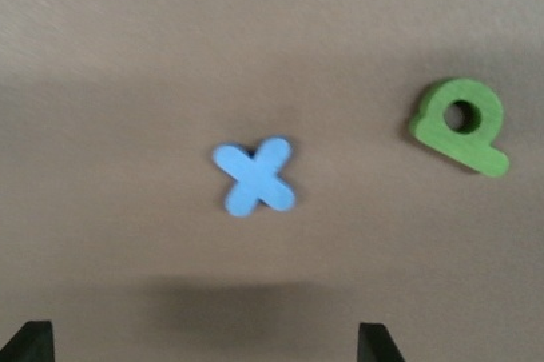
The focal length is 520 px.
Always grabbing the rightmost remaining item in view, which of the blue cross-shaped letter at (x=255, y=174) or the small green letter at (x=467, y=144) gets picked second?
the blue cross-shaped letter

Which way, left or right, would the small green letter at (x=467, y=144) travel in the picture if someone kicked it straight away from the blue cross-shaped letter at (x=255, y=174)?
right

